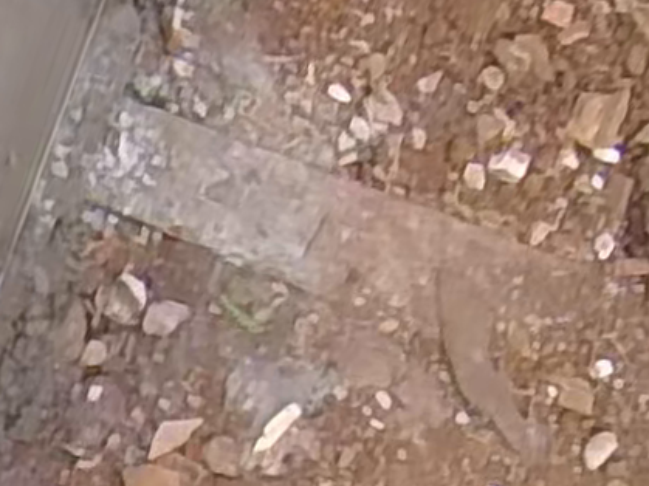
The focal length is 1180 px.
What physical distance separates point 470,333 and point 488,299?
4.3 cm

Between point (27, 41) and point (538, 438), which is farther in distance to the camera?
point (538, 438)

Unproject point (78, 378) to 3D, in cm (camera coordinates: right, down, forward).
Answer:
(-27.2, 14.9, 127.9)

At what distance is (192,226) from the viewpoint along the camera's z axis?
129.1 centimetres

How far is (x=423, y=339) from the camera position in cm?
131.1

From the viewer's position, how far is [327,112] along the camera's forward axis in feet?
4.391

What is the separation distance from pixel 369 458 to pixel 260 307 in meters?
0.206

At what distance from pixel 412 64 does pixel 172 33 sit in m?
0.270

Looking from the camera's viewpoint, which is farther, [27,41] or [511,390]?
[511,390]

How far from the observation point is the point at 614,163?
52.21 inches

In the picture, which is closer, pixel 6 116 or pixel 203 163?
pixel 6 116

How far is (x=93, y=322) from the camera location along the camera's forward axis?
129.1 cm

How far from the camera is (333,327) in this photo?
4.300ft

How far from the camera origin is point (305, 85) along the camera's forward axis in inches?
52.80

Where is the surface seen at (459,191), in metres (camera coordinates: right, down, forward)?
(0.149, -0.057, 1.337)

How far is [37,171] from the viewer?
1.251 meters

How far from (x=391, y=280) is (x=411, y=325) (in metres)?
0.054

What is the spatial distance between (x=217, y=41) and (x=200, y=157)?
0.456 ft

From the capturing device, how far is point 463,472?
4.204 feet

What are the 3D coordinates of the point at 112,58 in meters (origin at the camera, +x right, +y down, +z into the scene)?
(-0.232, -0.203, 1.288)

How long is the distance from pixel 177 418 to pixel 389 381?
0.781 ft
